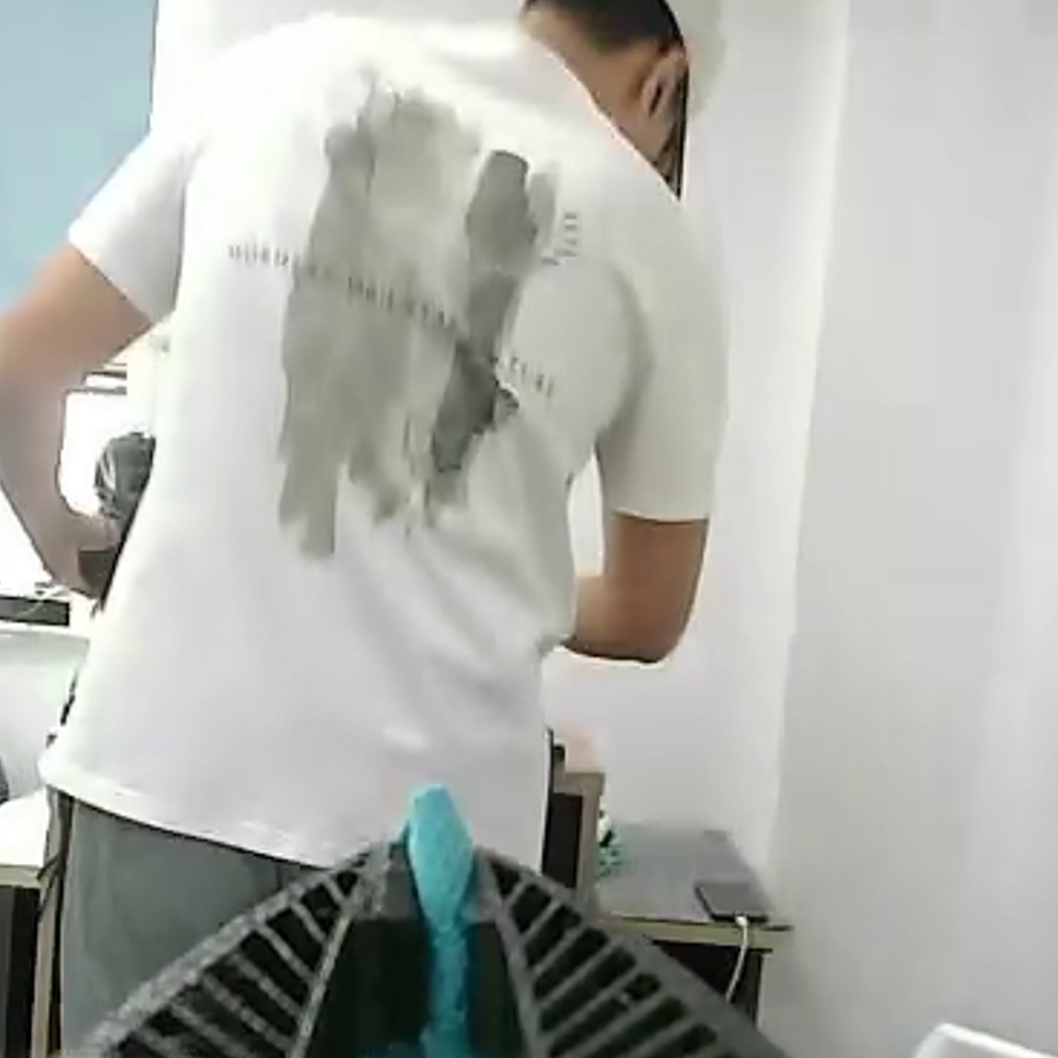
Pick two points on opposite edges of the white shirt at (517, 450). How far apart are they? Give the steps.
Physical size ≈ 39.0 cm
Endpoints: (155, 432), (714, 460)
Size in the image = sqrt((714 - 155)^2 + (460 - 432)^2) = 560 px
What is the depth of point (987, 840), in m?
1.491
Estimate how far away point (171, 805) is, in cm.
83.1
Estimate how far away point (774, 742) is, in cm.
192.8
